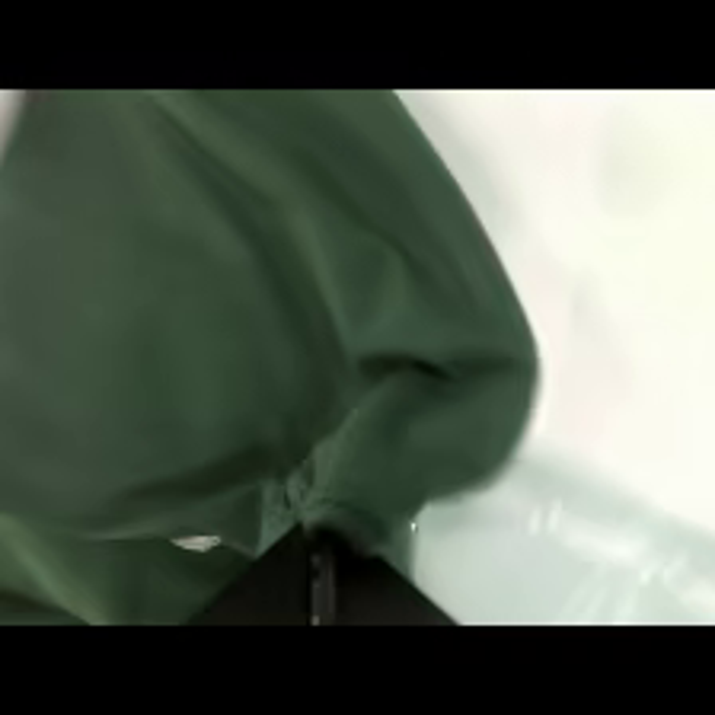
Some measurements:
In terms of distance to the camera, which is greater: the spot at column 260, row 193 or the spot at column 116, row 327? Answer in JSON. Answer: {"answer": "spot at column 116, row 327"}
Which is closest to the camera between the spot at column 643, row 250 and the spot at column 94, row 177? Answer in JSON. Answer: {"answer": "spot at column 643, row 250"}
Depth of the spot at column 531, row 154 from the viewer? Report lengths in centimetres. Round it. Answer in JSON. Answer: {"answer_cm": 20}
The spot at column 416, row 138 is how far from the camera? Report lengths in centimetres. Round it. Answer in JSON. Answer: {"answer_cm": 21}
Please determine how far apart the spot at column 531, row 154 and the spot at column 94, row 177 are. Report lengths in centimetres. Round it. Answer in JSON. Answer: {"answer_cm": 14}
